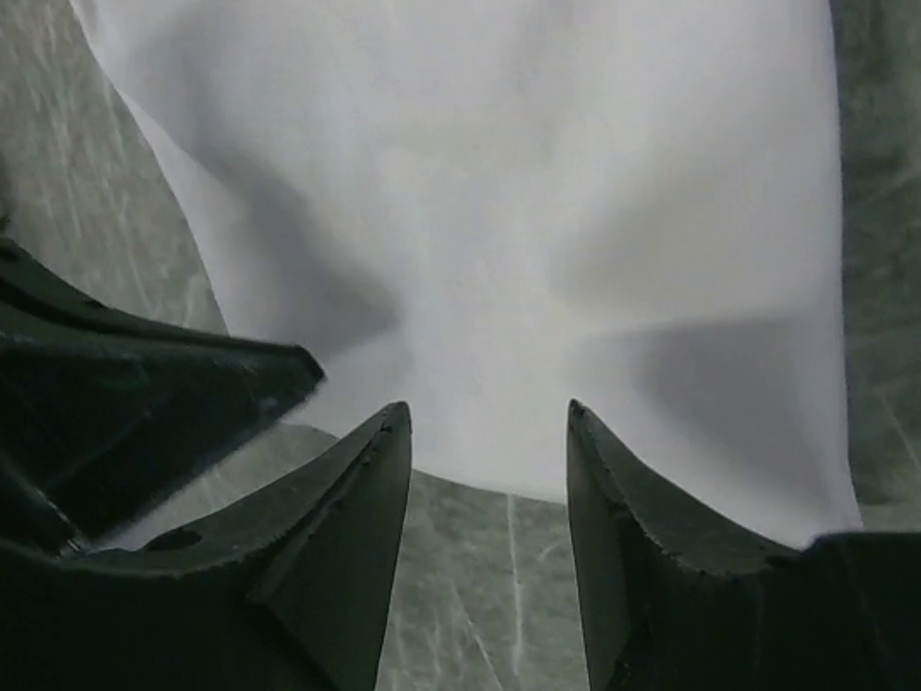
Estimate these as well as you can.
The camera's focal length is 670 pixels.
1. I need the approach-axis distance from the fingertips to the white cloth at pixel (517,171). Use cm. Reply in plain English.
The remaining forward travel before the fingers are even with the white cloth at pixel (517,171) is 5.9 centimeters.
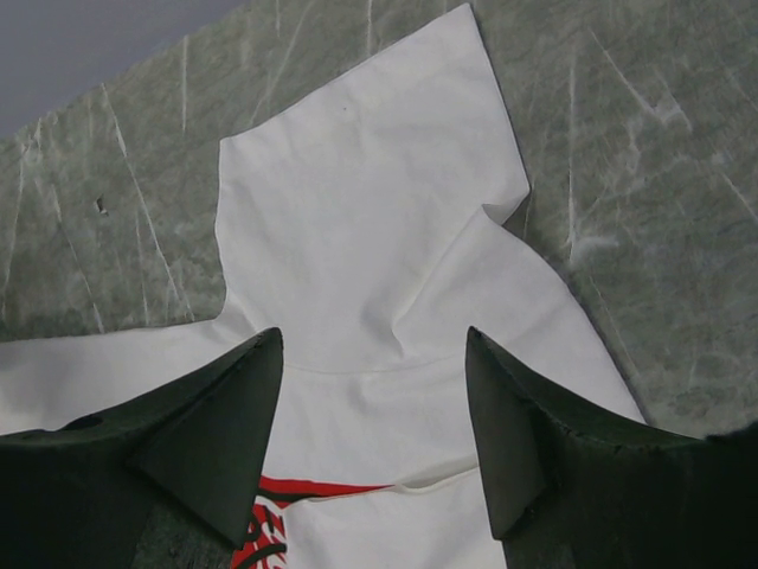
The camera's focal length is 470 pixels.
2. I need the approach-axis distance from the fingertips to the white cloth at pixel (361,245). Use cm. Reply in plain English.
The remaining forward travel before the fingers are even with the white cloth at pixel (361,245) is 11.9 centimeters.
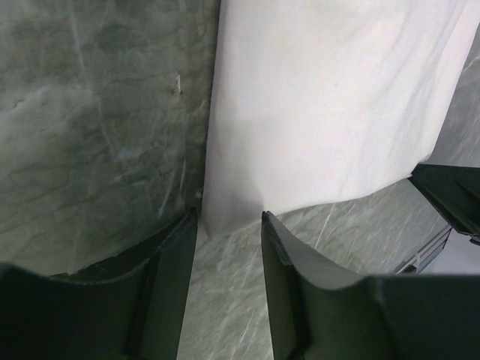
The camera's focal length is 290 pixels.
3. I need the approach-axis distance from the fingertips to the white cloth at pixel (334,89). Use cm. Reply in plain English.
The remaining forward travel before the fingers are even with the white cloth at pixel (334,89) is 6.6 centimeters.
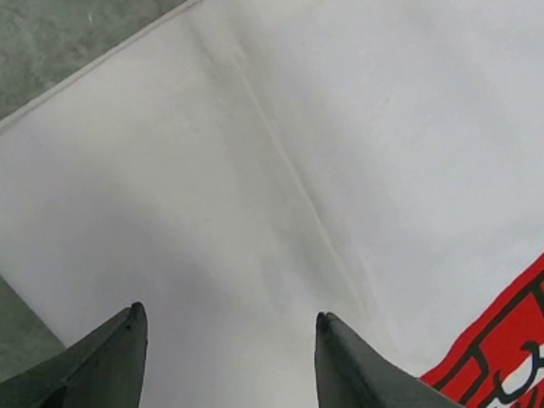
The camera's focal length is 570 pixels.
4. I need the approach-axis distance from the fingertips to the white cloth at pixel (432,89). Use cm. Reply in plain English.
The remaining forward travel before the fingers are even with the white cloth at pixel (432,89) is 15.1 centimeters.
